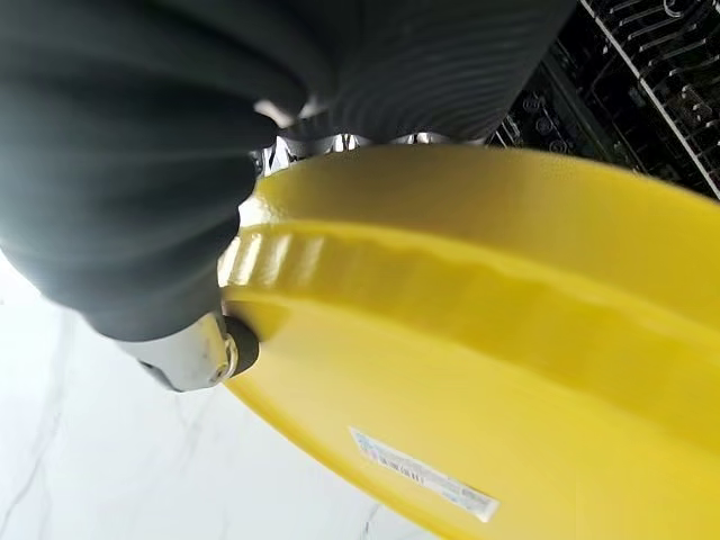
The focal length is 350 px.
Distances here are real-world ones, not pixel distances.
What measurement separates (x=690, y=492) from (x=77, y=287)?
0.470 ft

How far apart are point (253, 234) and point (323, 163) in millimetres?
25

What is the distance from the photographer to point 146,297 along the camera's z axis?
0.215ft

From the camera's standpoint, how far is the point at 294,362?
0.138m

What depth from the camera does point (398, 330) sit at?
0.220 ft

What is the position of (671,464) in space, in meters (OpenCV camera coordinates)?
(0.079, 0.043, 0.085)

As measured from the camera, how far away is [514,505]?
0.145 meters

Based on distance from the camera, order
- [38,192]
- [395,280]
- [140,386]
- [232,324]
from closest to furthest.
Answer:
[38,192] → [395,280] → [232,324] → [140,386]

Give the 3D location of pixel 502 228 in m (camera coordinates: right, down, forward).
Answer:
(0.028, -0.010, 0.063)

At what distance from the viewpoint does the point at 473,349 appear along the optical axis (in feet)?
0.203

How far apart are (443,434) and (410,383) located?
33 millimetres

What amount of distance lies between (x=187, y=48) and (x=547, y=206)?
0.060 meters

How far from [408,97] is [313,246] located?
3.7cm

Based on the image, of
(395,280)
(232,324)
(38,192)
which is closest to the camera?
(38,192)

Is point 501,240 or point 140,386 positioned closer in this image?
point 501,240

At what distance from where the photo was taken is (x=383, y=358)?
0.108 metres

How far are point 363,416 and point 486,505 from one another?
0.232ft

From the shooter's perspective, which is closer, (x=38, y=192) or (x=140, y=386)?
(x=38, y=192)

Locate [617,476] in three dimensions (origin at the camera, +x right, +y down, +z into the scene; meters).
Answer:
(0.076, 0.053, 0.099)

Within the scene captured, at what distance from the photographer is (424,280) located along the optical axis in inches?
2.70

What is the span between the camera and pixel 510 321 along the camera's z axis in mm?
62

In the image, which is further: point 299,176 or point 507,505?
point 507,505

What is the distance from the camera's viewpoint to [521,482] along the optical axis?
0.415 ft
